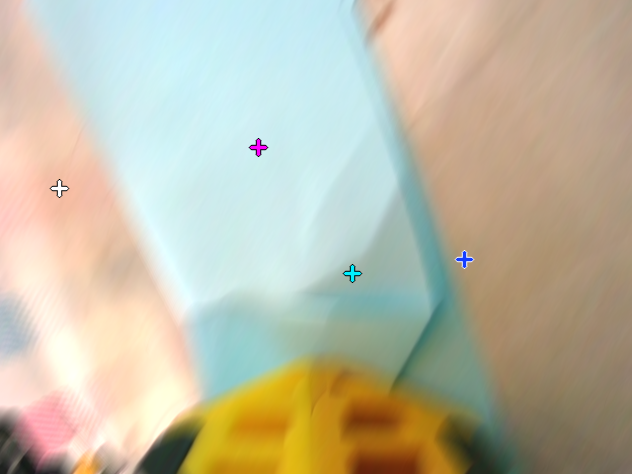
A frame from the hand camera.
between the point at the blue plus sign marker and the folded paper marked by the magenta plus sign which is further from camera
Looks like the folded paper marked by the magenta plus sign.
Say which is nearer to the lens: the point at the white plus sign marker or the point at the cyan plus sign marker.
The point at the cyan plus sign marker is closest.
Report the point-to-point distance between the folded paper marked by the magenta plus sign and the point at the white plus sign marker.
It comes to 6.3 inches.
